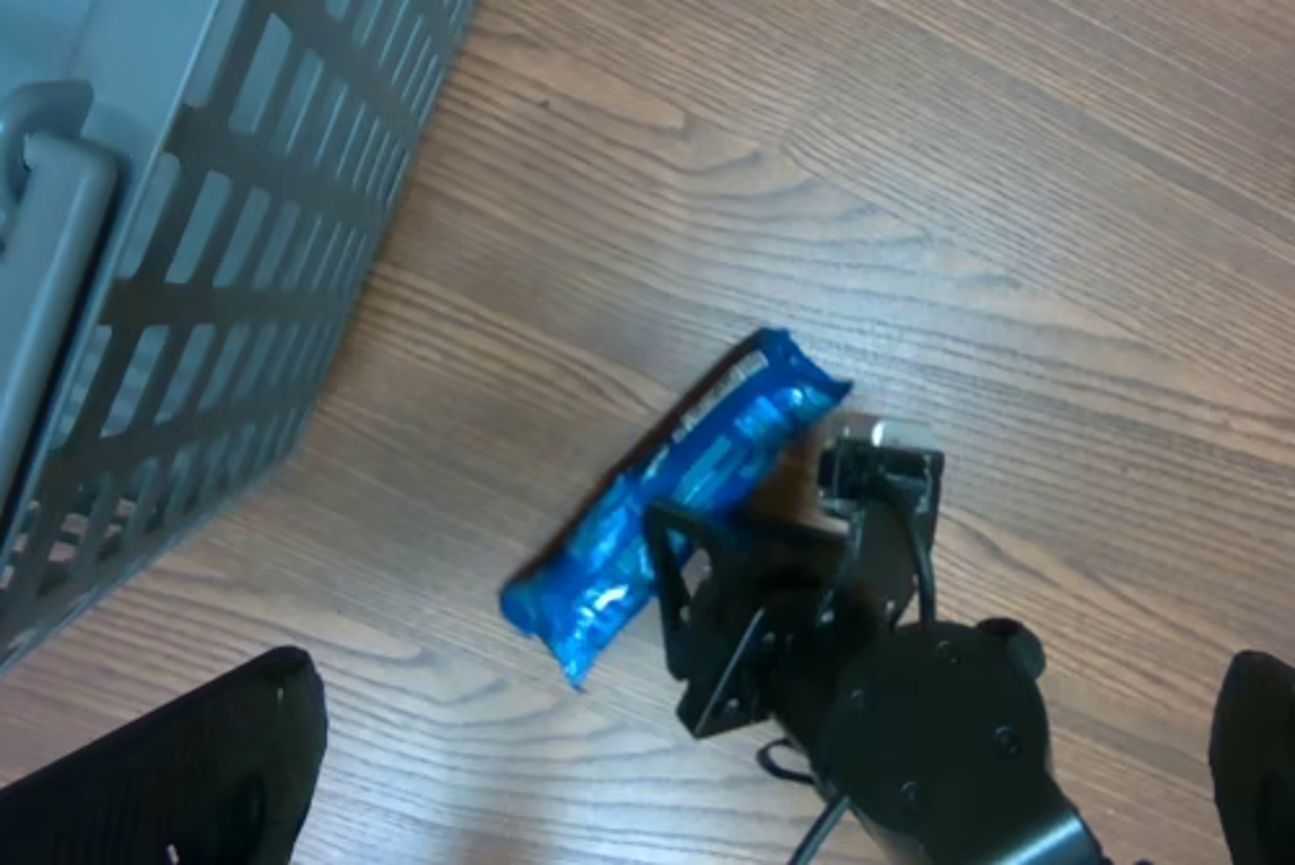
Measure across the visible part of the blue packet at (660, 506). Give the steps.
Real size ≈ 17.8 cm
Edge pixels: (541, 638), (800, 354)
Apparent size = √((800 − 541)² + (638 − 354)²) = 384 px
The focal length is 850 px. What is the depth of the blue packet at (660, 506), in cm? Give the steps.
Distance from the camera = focal length × real size / apparent size = 850 × 17.8 / 384 = 39.4 cm
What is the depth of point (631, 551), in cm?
38.6
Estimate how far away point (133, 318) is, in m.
0.166
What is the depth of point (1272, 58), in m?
0.441
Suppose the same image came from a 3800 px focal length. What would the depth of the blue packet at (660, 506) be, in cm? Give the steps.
Distance from the camera = focal length × real size / apparent size = 3800 × 17.8 / 384 = 176.1 cm
